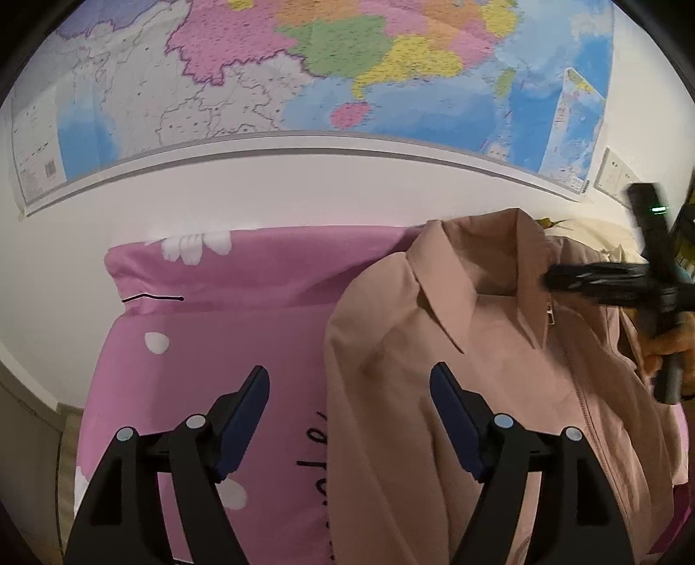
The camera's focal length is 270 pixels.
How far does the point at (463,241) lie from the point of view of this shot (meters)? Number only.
0.286
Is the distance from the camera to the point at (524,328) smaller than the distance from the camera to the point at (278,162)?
no
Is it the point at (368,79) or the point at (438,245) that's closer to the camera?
point at (368,79)
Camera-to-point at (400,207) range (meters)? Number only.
0.263
